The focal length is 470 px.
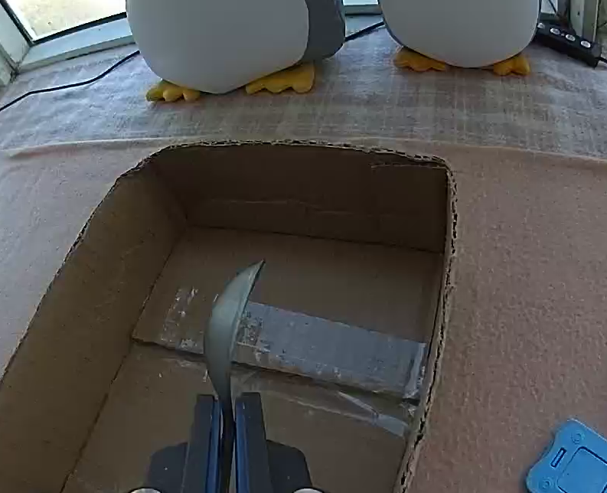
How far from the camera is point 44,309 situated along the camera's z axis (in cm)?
19.5

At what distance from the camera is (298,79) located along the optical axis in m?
0.351

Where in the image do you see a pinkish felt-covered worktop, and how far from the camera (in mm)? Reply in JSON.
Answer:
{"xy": [569, 290], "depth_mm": 211}

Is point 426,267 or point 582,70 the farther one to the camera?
point 582,70

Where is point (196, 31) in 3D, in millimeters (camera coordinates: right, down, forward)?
(-75, -164, 326)

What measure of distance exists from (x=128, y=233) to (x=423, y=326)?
159mm

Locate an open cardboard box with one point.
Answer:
(441, 244)

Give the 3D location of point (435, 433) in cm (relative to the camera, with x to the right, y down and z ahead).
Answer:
(5.9, 7.8, 18.7)

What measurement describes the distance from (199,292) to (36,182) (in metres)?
0.229

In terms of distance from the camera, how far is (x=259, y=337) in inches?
8.95

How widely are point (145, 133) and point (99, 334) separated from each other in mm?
203

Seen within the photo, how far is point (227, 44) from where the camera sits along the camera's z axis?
33.1 cm

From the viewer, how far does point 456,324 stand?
0.705ft

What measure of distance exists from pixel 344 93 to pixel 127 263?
0.201 meters

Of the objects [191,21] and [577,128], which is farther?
[191,21]

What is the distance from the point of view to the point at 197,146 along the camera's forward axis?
0.232 metres

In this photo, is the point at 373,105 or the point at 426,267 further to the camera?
the point at 373,105

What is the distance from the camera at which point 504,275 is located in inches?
8.83

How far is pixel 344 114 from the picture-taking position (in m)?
0.323
